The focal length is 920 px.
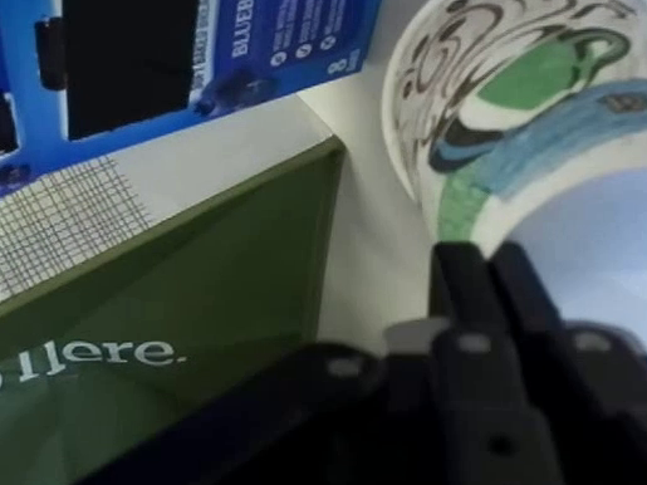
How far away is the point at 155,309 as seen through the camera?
0.453m

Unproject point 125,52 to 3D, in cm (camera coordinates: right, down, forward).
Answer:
(-6.8, -6.5, 31.0)

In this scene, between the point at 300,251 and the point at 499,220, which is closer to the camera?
the point at 499,220

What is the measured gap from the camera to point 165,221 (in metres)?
0.411

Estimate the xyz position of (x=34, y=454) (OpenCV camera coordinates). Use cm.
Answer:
(-15.0, 11.0, 48.1)

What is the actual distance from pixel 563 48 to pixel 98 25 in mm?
165

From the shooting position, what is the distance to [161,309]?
456 millimetres

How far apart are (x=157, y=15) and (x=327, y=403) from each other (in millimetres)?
222

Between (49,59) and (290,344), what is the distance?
0.982 ft

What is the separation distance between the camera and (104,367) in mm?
468

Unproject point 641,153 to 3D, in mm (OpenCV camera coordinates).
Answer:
(54, -15, 156)

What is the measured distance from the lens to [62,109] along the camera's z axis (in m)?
0.314

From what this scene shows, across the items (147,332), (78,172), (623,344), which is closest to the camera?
(623,344)

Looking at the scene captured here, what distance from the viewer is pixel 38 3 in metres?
0.275

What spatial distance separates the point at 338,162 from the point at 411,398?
0.328 meters

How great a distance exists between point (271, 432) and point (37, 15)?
0.210m

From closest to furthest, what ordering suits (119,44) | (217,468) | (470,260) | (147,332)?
(217,468) → (470,260) → (119,44) → (147,332)

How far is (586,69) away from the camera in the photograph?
0.179m

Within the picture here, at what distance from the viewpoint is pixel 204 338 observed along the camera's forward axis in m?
0.500

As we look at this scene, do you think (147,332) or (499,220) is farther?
(147,332)

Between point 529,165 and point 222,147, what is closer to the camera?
point 529,165

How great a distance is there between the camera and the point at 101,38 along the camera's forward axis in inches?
11.76

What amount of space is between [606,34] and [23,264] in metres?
0.286
